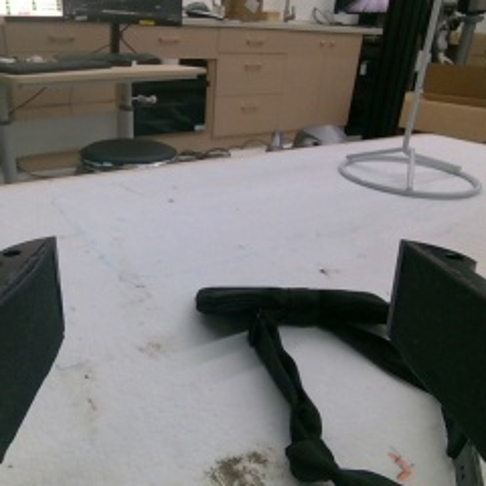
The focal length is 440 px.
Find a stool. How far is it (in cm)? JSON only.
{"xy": [114, 154], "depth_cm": 135.2}
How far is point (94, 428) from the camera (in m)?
0.162
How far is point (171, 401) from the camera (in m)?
0.175
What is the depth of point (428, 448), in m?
0.158
